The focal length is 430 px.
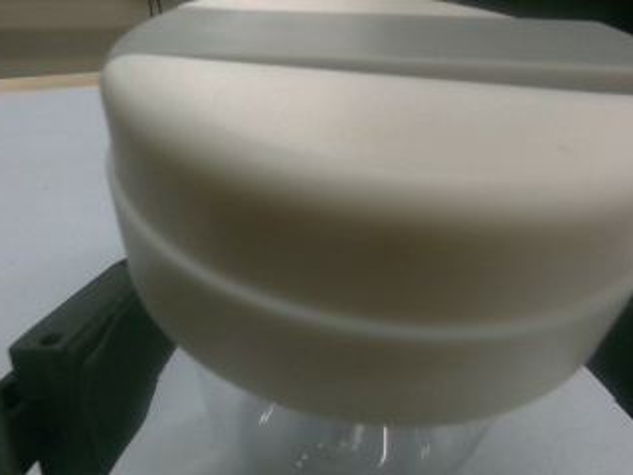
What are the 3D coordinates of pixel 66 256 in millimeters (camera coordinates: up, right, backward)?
(-8, -112, -194)

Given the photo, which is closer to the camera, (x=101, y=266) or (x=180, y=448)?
(x=180, y=448)

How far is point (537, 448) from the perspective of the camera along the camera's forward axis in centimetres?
13.7

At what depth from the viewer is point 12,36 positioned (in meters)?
1.14

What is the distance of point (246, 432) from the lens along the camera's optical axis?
5.34 inches

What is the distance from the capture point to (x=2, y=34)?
1129mm

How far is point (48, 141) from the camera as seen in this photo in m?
0.27

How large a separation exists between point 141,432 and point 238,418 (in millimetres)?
30

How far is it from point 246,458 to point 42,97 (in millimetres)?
306

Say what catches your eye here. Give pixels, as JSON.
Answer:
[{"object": "clear jar", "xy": [345, 440]}]

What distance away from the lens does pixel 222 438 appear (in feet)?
0.45

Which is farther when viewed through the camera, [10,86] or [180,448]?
[10,86]

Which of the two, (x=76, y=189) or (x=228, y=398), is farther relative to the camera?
(x=76, y=189)

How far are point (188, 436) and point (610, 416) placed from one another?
0.14m

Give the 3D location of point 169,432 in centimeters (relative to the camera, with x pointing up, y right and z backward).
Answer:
(-6.2, -4.7, -13.6)

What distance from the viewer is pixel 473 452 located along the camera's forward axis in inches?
5.33

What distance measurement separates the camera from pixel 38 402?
59mm

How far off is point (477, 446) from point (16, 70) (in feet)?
4.81
